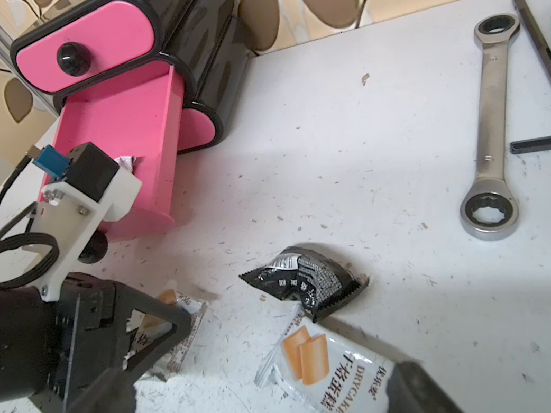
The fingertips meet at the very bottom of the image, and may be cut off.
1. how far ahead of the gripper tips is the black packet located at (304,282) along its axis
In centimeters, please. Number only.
13.0
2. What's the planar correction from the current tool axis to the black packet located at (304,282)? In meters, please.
right by 0.034, down by 0.076
